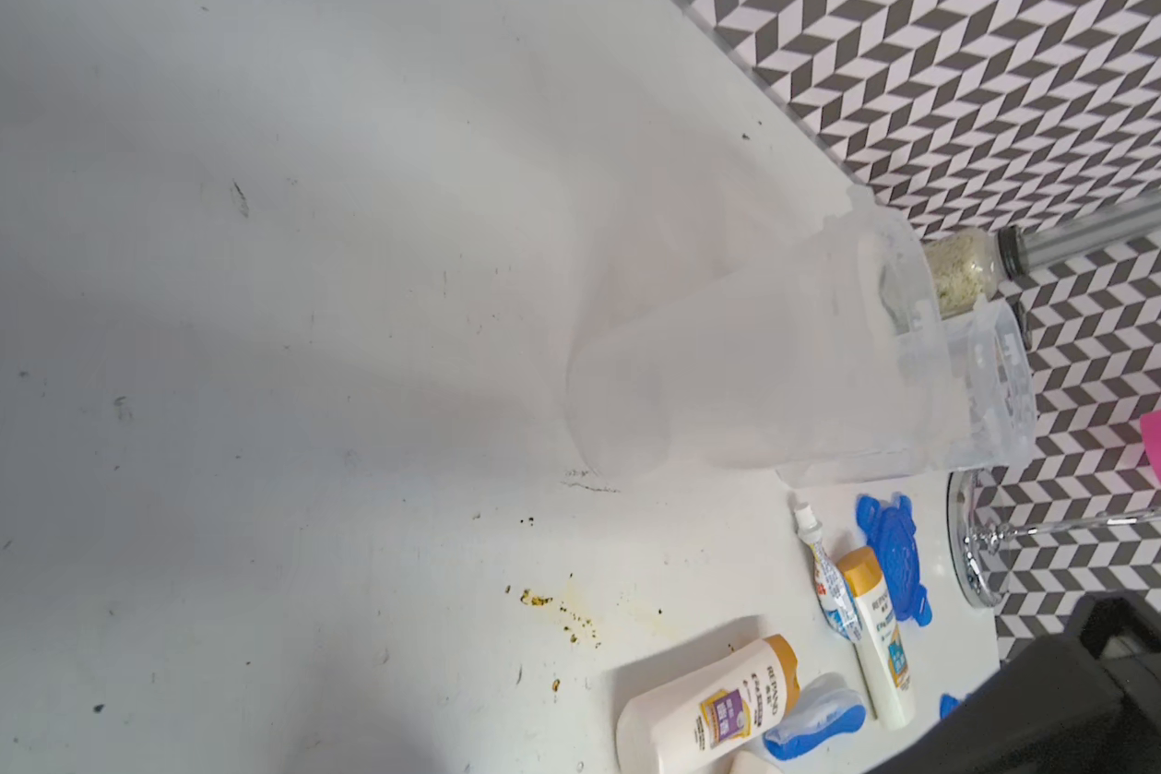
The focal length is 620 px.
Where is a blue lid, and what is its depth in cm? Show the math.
Location: (887, 523)
Edge pixels: (882, 504), (905, 619)
Apparent size = √((905 - 882)² + (619 - 504)²) = 117 px
True size ≈ 9.3 cm
Depth = focal length × true size / apparent size = 620 × 9.3 / 117 = 49.3 cm
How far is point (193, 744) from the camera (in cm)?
16.4
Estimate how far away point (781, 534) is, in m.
0.41
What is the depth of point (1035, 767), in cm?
14.2
